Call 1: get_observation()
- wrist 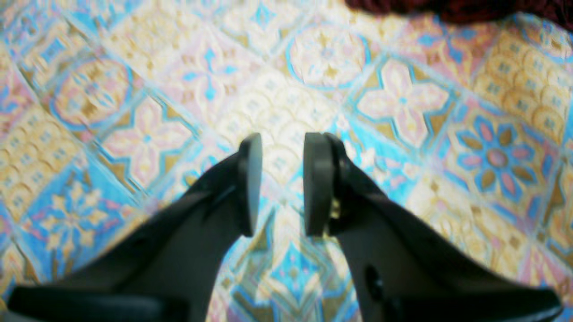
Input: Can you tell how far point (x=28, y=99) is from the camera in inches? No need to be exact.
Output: 10 in
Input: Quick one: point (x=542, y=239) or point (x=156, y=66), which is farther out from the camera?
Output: point (x=156, y=66)
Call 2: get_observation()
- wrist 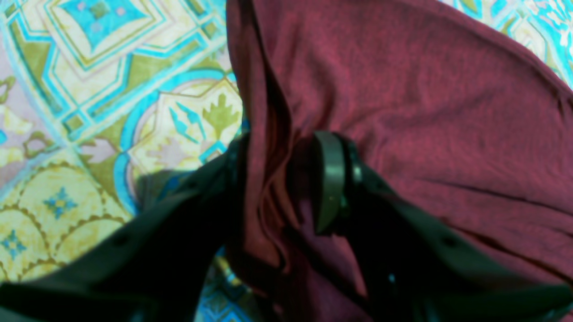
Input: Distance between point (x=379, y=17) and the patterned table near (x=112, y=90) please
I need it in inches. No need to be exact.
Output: 5 in
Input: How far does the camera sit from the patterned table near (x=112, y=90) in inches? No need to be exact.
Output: 4 in
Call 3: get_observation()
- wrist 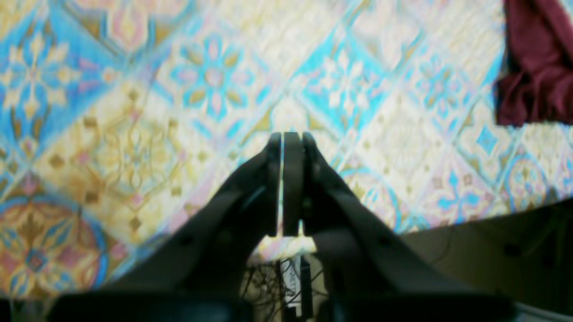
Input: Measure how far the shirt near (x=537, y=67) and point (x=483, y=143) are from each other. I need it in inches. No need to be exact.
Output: 5 in
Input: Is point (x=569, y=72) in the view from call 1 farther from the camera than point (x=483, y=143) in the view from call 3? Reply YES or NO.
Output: NO
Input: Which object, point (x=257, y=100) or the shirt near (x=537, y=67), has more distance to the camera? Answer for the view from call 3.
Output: the shirt near (x=537, y=67)
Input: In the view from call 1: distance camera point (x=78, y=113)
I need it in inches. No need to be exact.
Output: 10 in
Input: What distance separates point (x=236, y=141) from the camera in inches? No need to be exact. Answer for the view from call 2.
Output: 4 in
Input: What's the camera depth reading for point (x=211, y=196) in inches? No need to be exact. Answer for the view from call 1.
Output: 3 in
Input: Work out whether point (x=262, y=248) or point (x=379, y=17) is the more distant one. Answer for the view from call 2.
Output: point (x=379, y=17)
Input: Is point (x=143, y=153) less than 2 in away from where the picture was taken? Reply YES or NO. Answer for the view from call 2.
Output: NO
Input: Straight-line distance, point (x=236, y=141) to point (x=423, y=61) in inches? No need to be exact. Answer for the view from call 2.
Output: 4 in
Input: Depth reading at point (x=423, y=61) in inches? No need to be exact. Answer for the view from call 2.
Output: 5 in
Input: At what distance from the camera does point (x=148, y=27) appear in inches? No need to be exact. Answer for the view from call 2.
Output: 5 in
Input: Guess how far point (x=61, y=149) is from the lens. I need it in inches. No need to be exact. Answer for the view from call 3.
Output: 6 in
